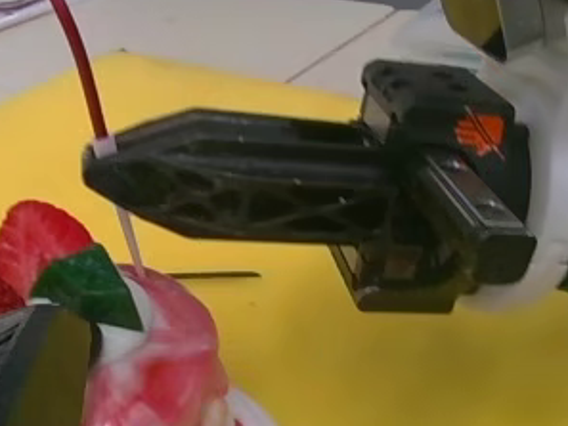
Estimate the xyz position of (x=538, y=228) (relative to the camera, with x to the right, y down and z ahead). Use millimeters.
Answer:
(59, 4, 176)

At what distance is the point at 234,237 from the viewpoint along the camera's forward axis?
0.619 ft

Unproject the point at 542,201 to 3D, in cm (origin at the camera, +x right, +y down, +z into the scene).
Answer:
(5.9, -0.2, 17.5)

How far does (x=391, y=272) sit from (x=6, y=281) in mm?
94

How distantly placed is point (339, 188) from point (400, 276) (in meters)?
0.032

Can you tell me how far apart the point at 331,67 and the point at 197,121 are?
0.422 metres

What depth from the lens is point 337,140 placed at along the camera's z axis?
19.3 cm

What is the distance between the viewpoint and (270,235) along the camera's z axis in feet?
0.616

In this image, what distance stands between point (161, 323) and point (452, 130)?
0.083 m

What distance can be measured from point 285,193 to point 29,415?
113 millimetres

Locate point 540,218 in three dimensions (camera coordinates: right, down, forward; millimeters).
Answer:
(59, 2, 176)

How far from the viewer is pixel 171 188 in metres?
0.181

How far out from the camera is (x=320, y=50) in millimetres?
627

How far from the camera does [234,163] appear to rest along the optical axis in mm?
179

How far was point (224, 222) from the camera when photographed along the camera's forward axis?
18.6cm

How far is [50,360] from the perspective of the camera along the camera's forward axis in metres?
0.082

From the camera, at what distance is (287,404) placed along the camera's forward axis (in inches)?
10.08
